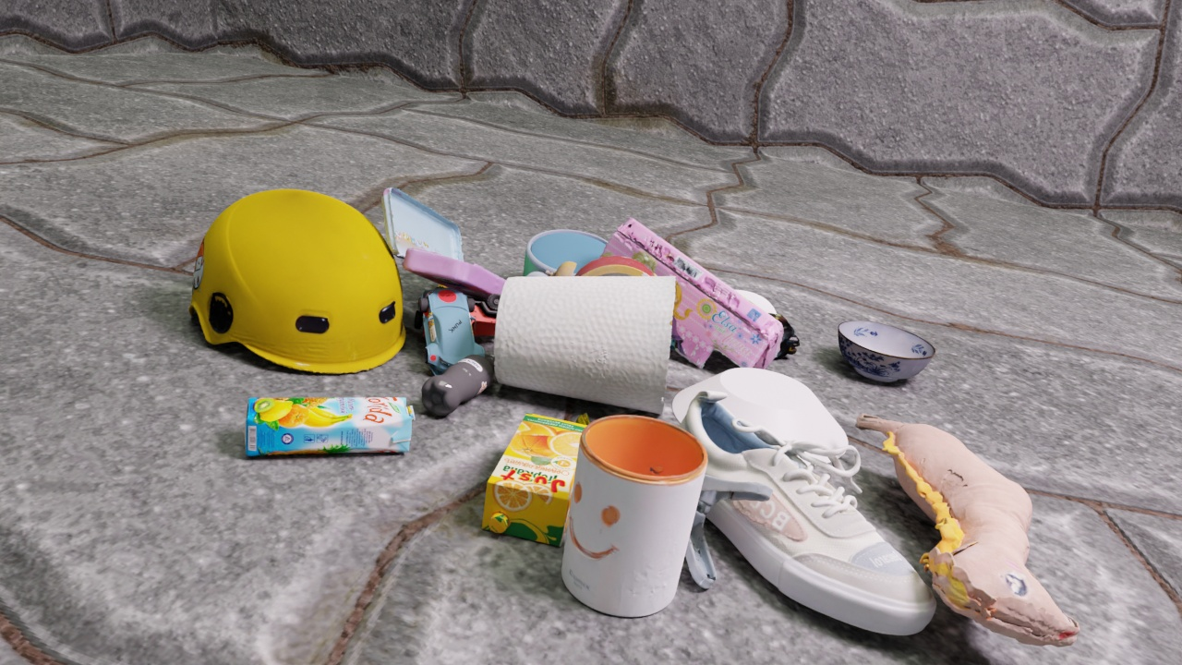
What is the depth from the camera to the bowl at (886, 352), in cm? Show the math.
Opposite edges: (837, 330), (934, 354)
Real size across the view: about 11.9 cm
Apparent size = sqrt((934 - 837)^2 + (354 - 330)^2) = 100 px
Focal length: about 850 px
Depth = focal length * real size / apparent size = 850 * 11.9 / 100 = 101.2 cm
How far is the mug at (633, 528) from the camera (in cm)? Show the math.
Opposite edges: (652, 418), (613, 616)
Real size across the view: about 13.3 cm
Apparent size = sqrt((652 - 613)^2 + (616 - 418)^2) = 202 px
Depth = focal length * real size / apparent size = 850 * 13.3 / 202 = 56.0 cm
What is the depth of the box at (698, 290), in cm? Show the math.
Opposite edges: (605, 249), (768, 365)
Real size across the view: about 22.9 cm
Apparent size = sqrt((768 - 605)^2 + (365 - 249)^2) = 200 px
Depth = focal length * real size / apparent size = 850 * 22.9 / 200 = 97.3 cm
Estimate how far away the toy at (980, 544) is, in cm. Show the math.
Opposite edges: (860, 416), (1073, 642)
Real size across the view: about 23.5 cm
Apparent size = sqrt((1073 - 860)^2 + (642 - 416)^2) = 311 px
Depth = focal length * real size / apparent size = 850 * 23.5 / 311 = 64.2 cm
